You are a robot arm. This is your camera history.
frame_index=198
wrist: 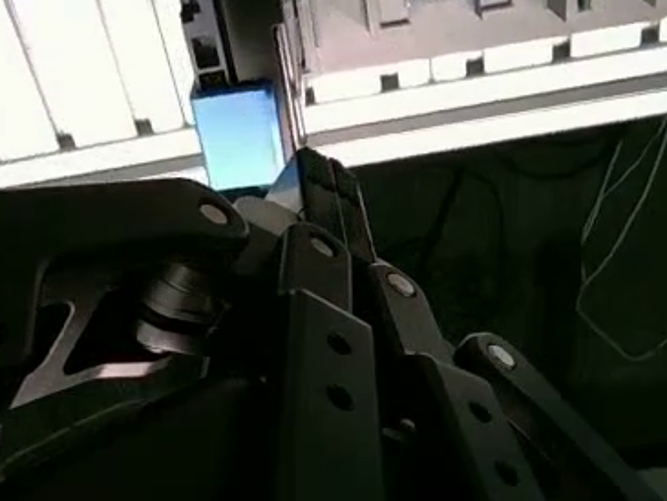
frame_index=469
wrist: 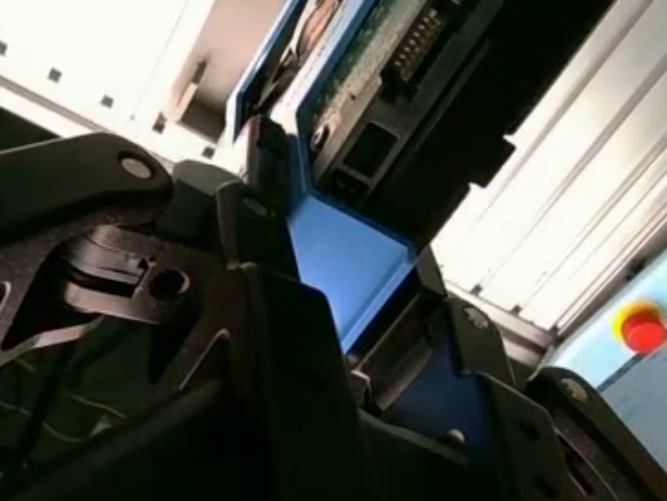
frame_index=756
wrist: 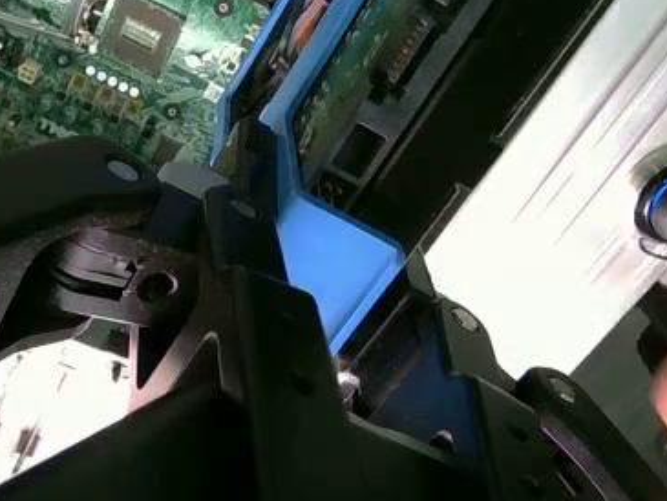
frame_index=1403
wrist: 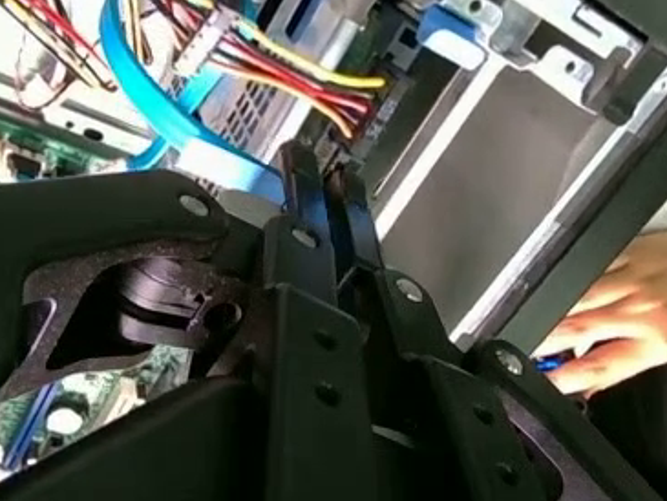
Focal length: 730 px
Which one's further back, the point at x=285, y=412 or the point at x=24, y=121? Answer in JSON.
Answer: {"answer": "point at x=24, y=121"}
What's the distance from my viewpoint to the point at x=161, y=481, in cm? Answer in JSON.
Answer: {"answer_cm": 7.1}
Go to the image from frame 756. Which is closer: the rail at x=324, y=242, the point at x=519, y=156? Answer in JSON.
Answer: {"answer": "rail at x=324, y=242"}
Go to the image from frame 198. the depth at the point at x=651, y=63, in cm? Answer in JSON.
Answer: {"answer_cm": 34.9}
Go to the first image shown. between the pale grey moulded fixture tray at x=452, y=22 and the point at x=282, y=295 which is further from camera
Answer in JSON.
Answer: {"answer": "pale grey moulded fixture tray at x=452, y=22"}
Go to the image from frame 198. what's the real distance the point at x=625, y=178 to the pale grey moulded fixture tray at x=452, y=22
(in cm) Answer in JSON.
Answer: {"answer_cm": 116.9}
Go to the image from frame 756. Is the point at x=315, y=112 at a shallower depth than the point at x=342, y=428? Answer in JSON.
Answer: {"answer": false}
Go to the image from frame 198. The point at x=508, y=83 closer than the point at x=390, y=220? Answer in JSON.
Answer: {"answer": true}
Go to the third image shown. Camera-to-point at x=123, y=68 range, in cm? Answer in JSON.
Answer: {"answer_cm": 44.5}
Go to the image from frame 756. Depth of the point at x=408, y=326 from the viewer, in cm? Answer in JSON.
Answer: {"answer_cm": 13.3}
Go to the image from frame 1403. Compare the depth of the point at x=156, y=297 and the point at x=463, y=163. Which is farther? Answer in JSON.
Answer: {"answer": "point at x=463, y=163"}
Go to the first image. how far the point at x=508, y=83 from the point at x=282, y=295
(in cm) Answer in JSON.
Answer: {"answer_cm": 27.3}
